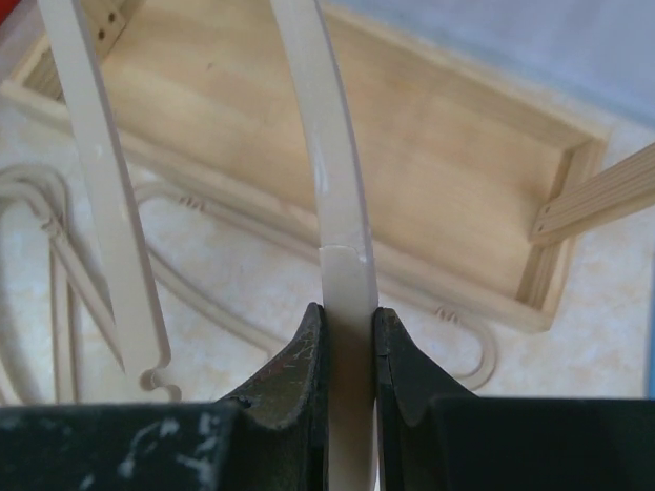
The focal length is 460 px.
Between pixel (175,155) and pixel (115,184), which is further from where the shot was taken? Pixel (175,155).
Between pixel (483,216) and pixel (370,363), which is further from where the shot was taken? Pixel (483,216).
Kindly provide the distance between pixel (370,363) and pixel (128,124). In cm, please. Roughly 46.5 cm.
